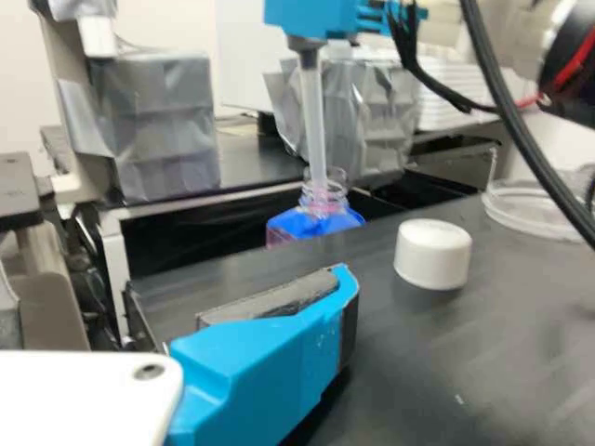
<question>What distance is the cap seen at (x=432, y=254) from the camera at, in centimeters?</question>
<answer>21.9</answer>
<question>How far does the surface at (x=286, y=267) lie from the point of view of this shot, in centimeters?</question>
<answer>24.6</answer>
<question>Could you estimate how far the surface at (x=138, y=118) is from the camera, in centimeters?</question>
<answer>31.9</answer>
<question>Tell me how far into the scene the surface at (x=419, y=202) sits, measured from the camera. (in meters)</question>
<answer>0.776</answer>
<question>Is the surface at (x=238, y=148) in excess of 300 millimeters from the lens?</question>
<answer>Yes.</answer>
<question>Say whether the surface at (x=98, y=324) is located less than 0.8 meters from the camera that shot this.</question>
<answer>Yes.</answer>
